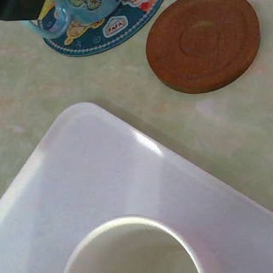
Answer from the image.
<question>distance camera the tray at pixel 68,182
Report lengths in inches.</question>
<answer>12.6 inches.</answer>
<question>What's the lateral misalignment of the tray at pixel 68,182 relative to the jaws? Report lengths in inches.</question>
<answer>3.0 inches left.</answer>
